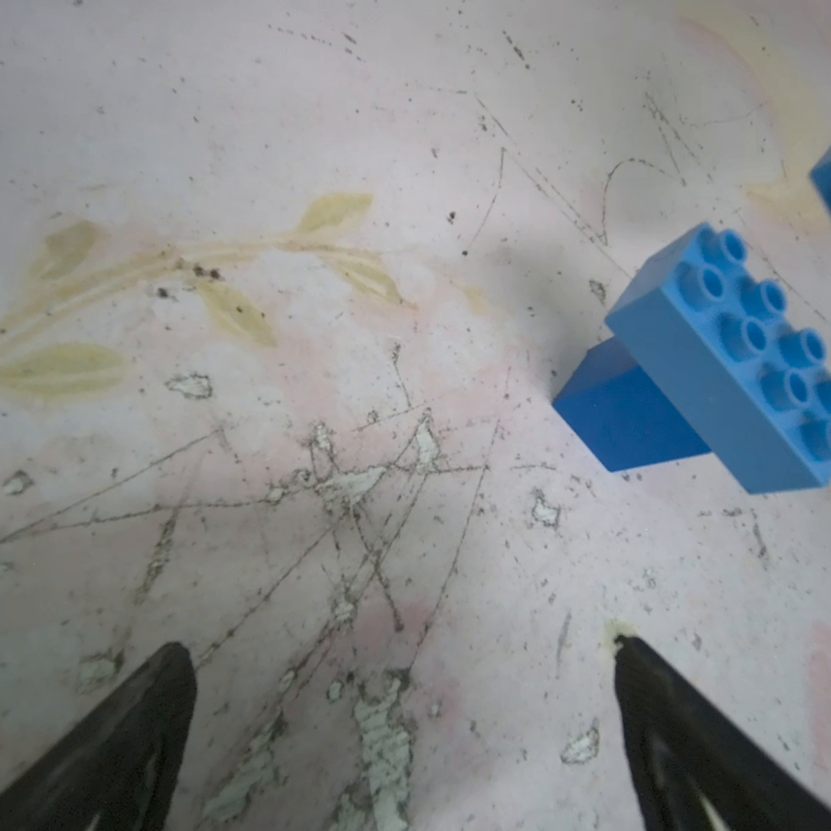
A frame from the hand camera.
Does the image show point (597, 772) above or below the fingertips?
below
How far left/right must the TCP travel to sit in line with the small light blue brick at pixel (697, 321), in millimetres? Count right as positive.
70
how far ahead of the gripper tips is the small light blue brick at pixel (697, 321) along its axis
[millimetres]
46
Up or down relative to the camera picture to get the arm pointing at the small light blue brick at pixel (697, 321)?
up
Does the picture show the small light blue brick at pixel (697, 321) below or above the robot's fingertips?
above
